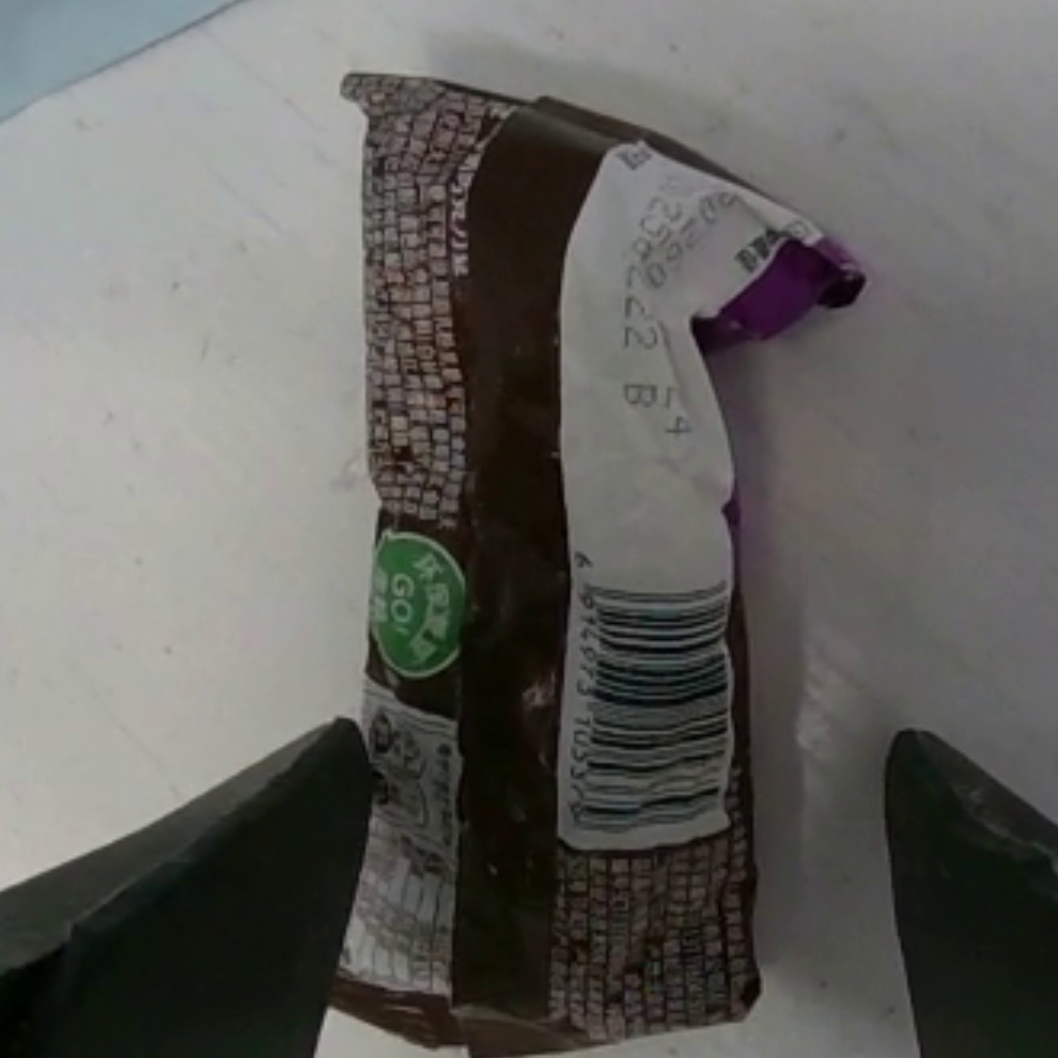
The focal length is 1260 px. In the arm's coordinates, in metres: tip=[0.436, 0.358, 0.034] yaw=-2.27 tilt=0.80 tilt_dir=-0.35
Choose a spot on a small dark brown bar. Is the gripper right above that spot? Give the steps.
Small dark brown bar: at (565, 668)
Spot straight below the gripper: (624, 761)
Error right in the picture ≈ 0.000 m
Error up in the picture ≈ 0.014 m
Picture right, in the arm's axes = (cos(yaw), sin(yaw)) = (cos(-2.27), sin(-2.27)) = (-0.644, -0.765)
Picture up, in the arm's axes = (-sin(yaw), cos(yaw)) = (0.765, -0.644)
Move = error right × picture right + error up × picture up = 0.000 × (-0.644, -0.765) + 0.014 × (0.765, -0.644) = (0.011, -0.009) m
New position = tip + move = (0.436, 0.358) + (0.011, -0.009) = (0.447, 0.349) m
Distance to move = √(0.011² + (-0.009)²) = 0.014 m
Lined up (within 0.02 m)? 0.014 < 0.02, so yes
